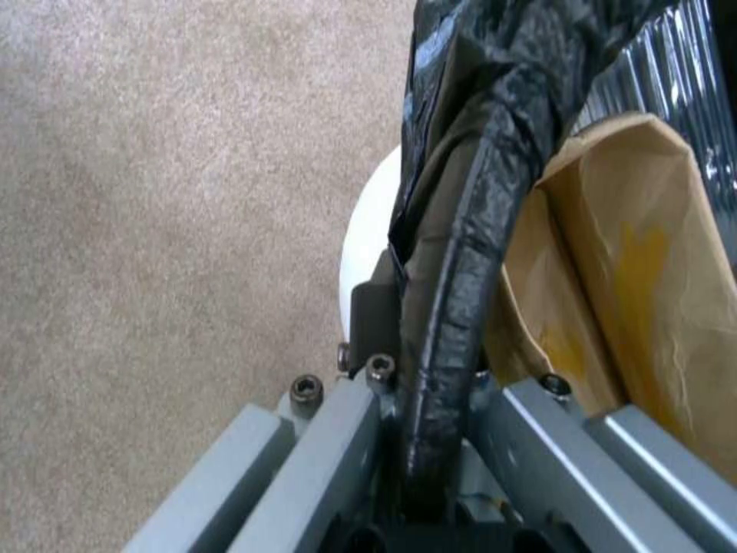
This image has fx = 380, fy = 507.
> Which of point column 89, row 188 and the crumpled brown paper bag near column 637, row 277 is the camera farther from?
point column 89, row 188
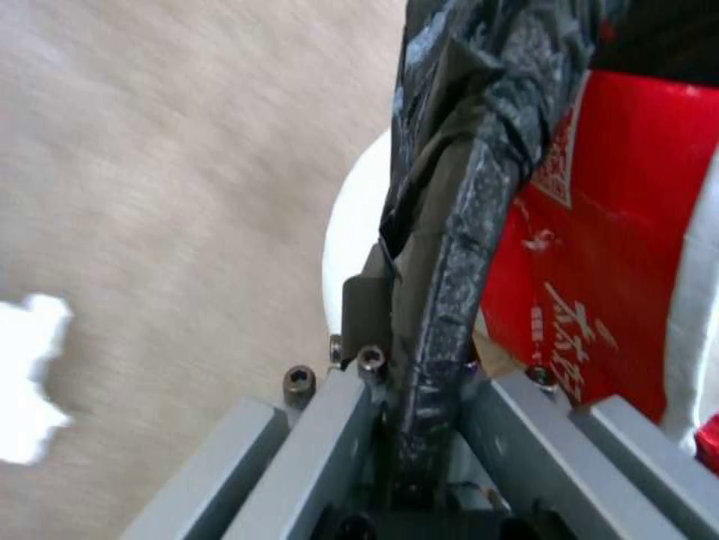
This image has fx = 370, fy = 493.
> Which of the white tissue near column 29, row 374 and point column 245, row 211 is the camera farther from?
point column 245, row 211
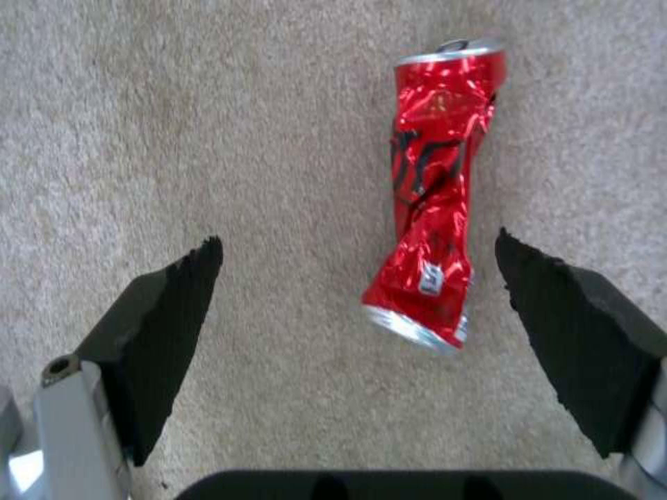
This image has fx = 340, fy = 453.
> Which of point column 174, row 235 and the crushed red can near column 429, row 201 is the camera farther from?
point column 174, row 235
